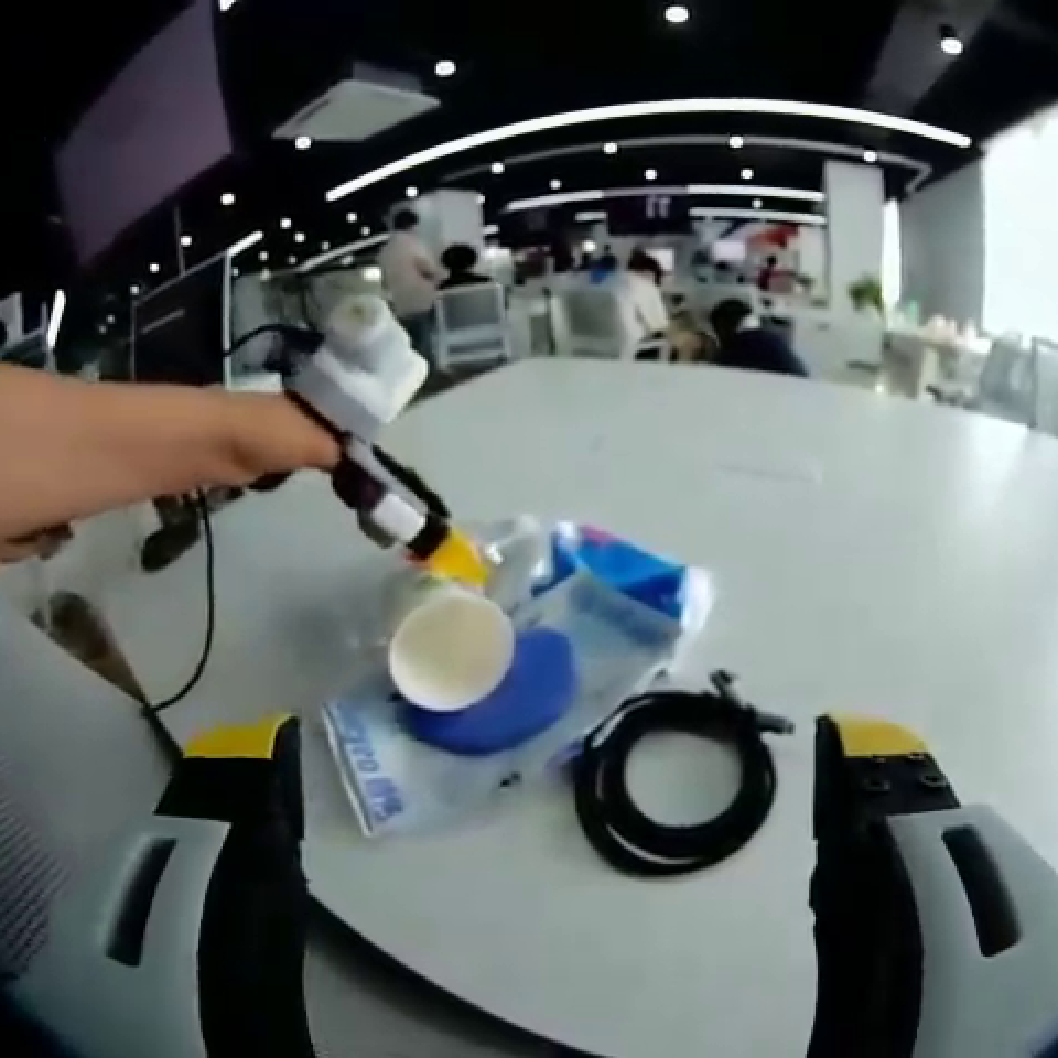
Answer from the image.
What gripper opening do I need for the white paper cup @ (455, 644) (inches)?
2.7 in.

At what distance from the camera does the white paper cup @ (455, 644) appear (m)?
0.252 m.

